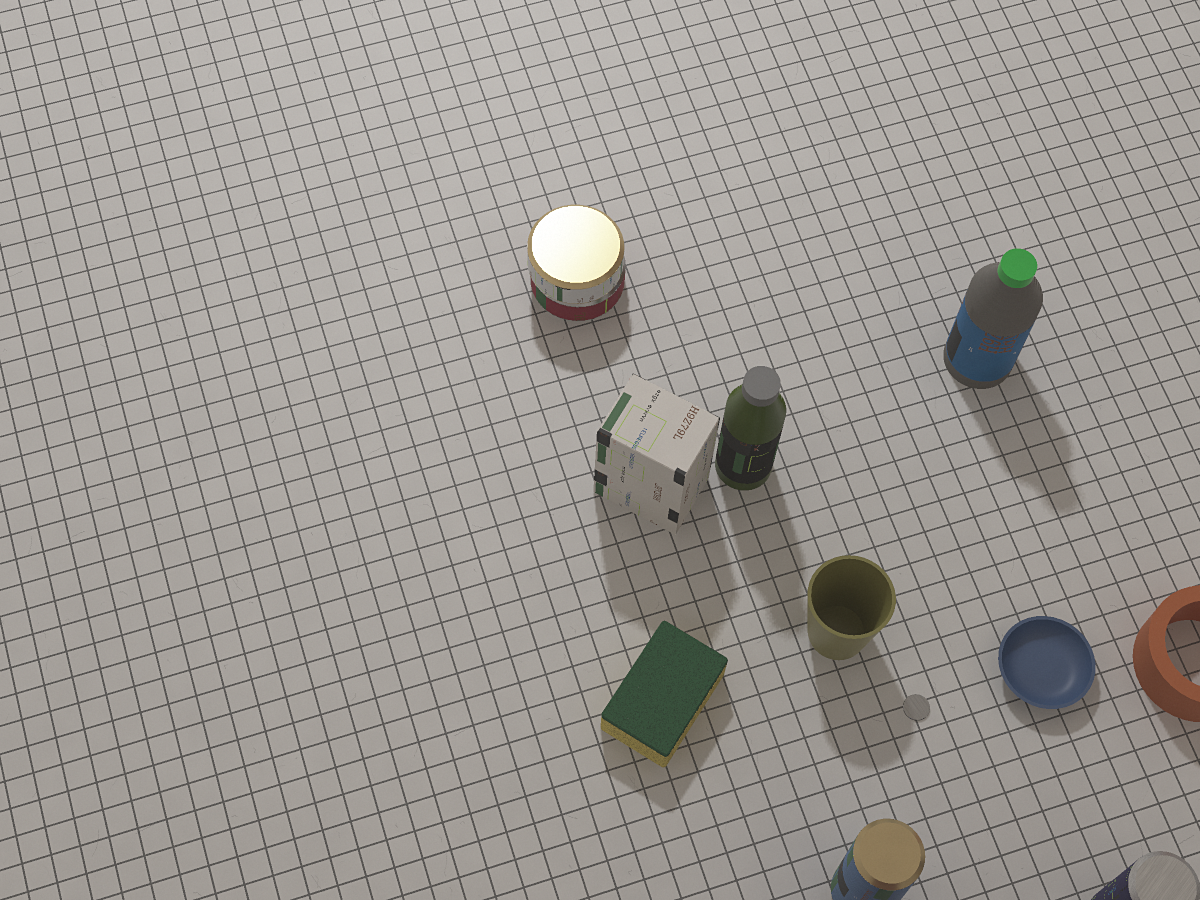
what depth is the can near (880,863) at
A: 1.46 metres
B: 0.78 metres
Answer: A
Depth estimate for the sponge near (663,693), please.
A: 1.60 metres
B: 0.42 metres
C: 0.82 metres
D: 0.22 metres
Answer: A
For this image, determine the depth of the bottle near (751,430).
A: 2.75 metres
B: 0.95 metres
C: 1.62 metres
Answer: C
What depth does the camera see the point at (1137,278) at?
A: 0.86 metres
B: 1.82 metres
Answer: B
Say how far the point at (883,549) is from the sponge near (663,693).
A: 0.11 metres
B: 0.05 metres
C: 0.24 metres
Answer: C
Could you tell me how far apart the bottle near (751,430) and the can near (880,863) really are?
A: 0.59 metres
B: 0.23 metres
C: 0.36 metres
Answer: C
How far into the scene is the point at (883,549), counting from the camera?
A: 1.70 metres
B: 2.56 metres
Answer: A
